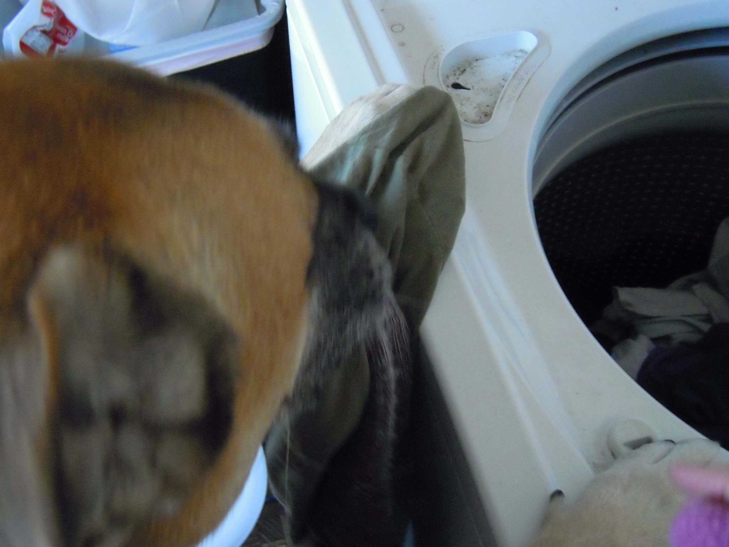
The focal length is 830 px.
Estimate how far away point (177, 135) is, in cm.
50.1
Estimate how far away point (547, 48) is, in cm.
67.8
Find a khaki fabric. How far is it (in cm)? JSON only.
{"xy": [412, 238], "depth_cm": 59.0}
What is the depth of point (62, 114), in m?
0.483
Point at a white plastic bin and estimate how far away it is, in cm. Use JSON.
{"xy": [178, 52], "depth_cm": 100.4}
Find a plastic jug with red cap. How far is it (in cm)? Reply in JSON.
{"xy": [36, 9], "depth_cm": 104.7}
